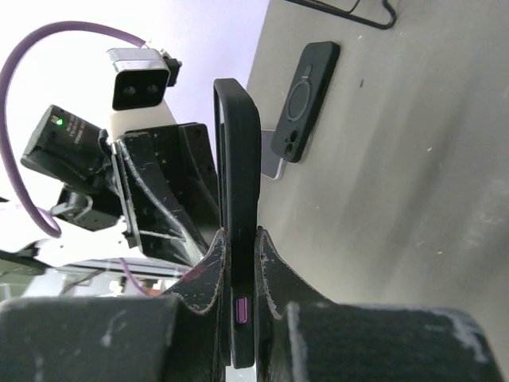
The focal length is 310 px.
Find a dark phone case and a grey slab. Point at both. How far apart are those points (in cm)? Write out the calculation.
Dark phone case: pixel (319, 59), depth ≈ 37.1 cm
Grey slab: pixel (391, 210), depth ≈ 24.2 cm
Difference across the image ≈ 17.6 cm
Depth difference = 37.1 − 24.2 = 12.9 cm
Total distance = √(difference across the image² + depth difference²) = √(17.6² + 12.9²) = 21.8 cm
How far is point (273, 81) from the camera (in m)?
0.55
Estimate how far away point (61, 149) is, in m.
0.27
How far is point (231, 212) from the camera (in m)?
0.12
